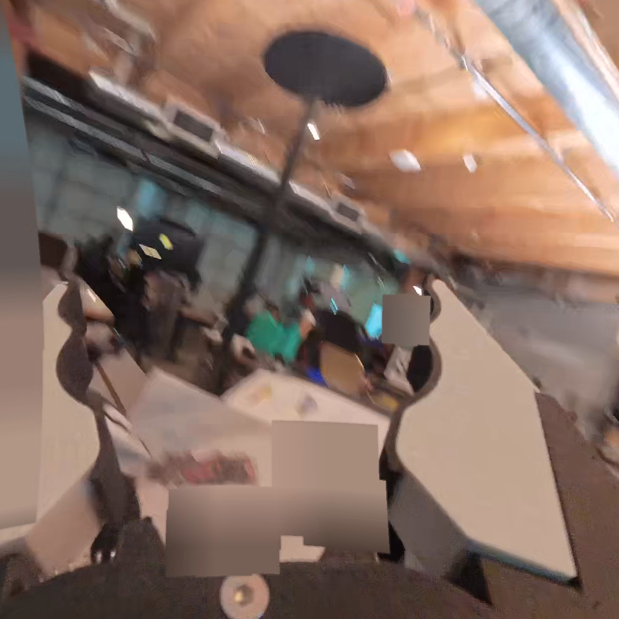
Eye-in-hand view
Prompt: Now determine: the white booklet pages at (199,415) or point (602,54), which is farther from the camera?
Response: point (602,54)

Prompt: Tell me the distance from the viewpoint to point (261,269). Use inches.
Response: approximately 51.4 inches

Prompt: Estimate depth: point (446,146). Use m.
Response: approximately 4.352 meters

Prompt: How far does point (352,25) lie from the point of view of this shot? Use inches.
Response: approximately 137.3 inches

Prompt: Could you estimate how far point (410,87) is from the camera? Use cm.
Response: approximately 416.1 centimeters

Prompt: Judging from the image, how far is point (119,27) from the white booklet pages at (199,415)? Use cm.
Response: approximately 520.8 centimeters

